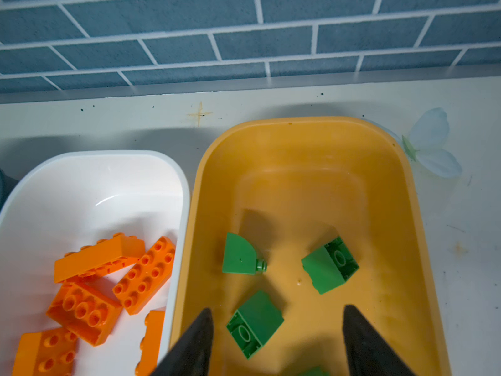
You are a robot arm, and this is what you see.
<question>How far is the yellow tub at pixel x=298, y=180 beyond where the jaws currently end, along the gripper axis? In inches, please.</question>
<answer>~5.8in.</answer>
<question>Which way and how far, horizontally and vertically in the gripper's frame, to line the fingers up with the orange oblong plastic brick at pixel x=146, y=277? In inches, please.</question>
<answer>Left by 4.7in, down by 2.7in.</answer>
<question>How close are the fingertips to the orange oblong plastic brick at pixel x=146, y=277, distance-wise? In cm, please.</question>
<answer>~16.2cm.</answer>
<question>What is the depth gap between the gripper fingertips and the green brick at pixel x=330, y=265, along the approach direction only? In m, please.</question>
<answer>~0.065m.</answer>
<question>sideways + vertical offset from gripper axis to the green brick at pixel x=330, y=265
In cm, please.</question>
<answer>Right by 4.5cm, down by 3.5cm.</answer>
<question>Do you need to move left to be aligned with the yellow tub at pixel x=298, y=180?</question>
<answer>No.</answer>
